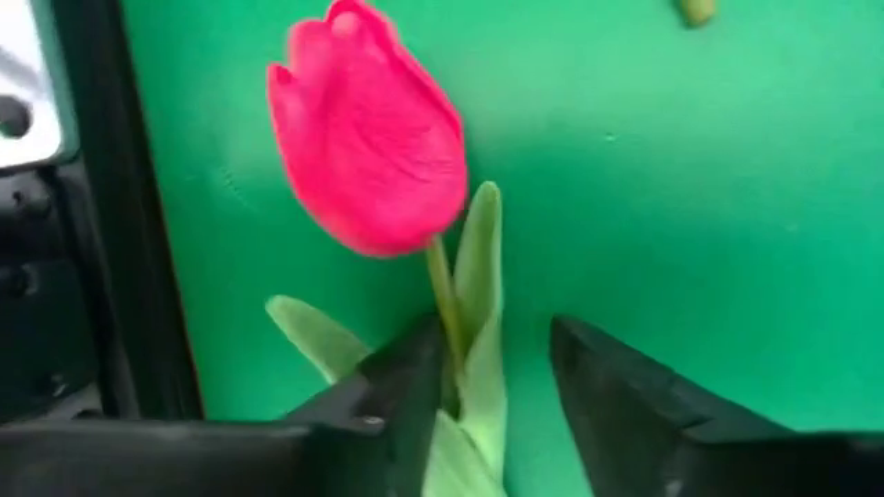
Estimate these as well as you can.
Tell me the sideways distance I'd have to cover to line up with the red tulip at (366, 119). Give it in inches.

left 0.9

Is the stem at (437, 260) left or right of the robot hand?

left

